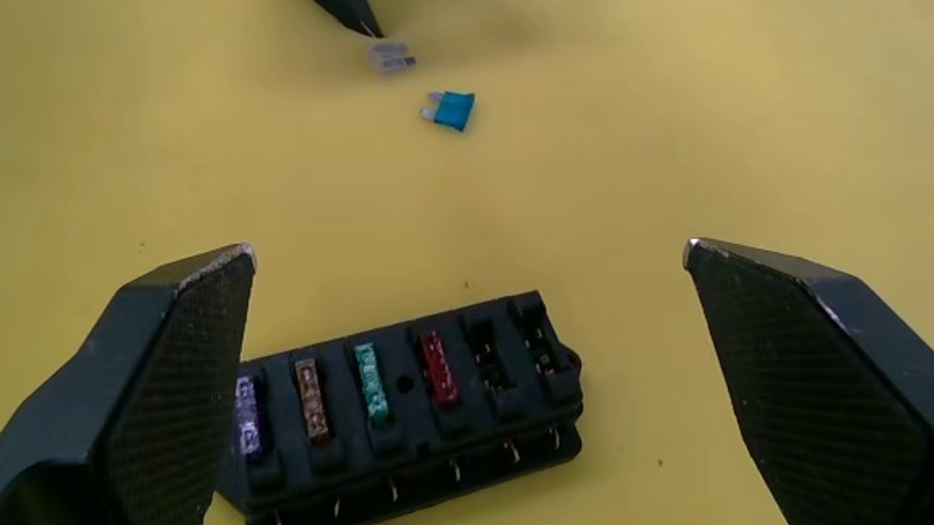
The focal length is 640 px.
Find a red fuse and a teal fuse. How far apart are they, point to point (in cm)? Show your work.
Red fuse: pixel (445, 394), depth ≈ 15.9 cm
Teal fuse: pixel (377, 407), depth ≈ 15.5 cm
Offset across the image ≈ 1.7 cm
Depth offset = 15.9 - 15.5 = 0.4 cm
Total distance = sqrt(offset across the image^2 + depth offset^2) = sqrt(1.7^2 + 0.4^2) = 1.7 cm
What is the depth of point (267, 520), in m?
0.155
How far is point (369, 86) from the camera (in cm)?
25.2
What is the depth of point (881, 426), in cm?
6.2
